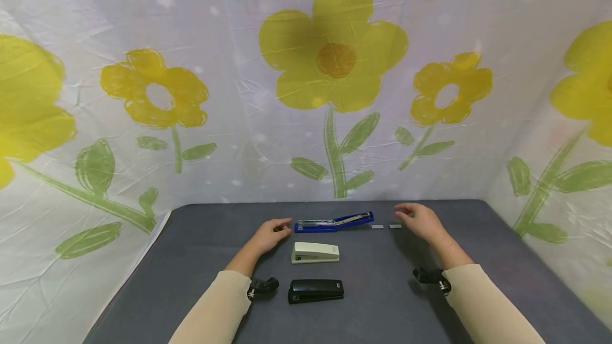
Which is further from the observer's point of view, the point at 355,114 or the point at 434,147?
the point at 434,147

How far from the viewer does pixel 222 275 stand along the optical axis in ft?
1.473

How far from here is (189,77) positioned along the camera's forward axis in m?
0.447

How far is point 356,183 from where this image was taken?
0.707 m

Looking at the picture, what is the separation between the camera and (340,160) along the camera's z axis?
0.628 m

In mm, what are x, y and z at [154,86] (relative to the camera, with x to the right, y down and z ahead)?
(-310, -188, 455)

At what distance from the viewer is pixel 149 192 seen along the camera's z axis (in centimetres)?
59.9

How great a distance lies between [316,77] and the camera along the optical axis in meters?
0.457

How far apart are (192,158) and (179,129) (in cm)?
9.4

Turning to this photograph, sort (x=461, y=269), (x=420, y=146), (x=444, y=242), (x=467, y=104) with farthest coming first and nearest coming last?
(x=420, y=146) > (x=467, y=104) > (x=444, y=242) > (x=461, y=269)

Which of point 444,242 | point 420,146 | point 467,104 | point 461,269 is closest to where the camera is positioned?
point 461,269

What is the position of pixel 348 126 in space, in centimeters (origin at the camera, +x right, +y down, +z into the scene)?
(9.0, -12.1, 55.3)

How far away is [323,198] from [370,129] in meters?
0.296

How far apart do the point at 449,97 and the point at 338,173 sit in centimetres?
33.8

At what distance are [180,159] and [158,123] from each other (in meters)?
0.120

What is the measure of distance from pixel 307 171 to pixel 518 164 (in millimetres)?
574

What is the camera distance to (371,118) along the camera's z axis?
0.549 m

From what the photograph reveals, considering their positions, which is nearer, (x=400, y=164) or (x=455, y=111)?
(x=455, y=111)

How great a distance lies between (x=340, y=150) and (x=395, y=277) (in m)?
0.364

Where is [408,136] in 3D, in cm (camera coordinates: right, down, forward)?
(25.0, -10.4, 59.0)

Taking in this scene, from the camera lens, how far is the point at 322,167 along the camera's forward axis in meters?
0.640

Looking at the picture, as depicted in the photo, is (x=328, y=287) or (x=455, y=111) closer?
(x=328, y=287)

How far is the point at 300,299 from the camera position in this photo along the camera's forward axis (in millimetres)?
495
